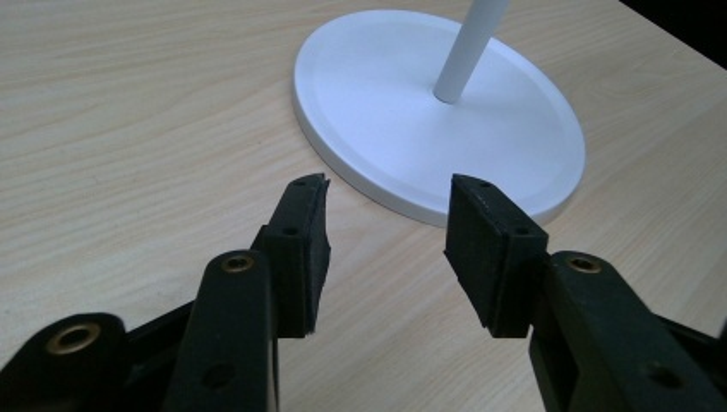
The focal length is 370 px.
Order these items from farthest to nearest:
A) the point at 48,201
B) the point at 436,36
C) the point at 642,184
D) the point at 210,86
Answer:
the point at 436,36 > the point at 642,184 > the point at 210,86 > the point at 48,201

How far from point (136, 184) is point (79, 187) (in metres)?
0.02

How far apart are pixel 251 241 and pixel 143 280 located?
48mm

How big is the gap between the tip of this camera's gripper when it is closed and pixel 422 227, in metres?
0.10

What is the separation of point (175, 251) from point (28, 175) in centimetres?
8.0

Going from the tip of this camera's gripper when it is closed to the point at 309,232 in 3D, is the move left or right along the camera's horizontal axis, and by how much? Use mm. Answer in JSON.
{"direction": "left", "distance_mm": 22}

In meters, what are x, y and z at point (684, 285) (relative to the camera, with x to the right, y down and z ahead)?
(0.195, 0.048, 0.223)

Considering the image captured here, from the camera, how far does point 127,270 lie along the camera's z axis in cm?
15.9

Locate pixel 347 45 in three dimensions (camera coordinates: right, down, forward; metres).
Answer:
(-0.012, -0.116, 0.268)

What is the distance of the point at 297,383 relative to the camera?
14.9 centimetres

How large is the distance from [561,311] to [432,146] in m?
0.17

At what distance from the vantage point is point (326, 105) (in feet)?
0.75

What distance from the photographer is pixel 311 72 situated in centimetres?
24.2

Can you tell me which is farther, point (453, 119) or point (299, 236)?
point (453, 119)

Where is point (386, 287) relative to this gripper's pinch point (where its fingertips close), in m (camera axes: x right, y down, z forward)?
(0.002, 0.032, 0.067)

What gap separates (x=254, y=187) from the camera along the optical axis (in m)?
0.20

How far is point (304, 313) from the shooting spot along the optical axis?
0.08 meters

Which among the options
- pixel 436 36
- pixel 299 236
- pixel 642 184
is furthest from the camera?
pixel 436 36

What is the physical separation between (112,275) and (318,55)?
0.591ft

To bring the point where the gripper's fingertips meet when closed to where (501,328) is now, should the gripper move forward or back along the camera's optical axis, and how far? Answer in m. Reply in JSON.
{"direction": "back", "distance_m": 0.029}

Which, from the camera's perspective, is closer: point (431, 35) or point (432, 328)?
point (432, 328)

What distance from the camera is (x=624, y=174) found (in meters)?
0.27

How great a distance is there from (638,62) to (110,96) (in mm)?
474

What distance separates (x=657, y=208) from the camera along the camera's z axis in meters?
0.26

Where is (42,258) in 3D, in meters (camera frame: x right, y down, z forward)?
(-0.135, 0.022, 0.155)

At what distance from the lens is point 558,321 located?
70 millimetres
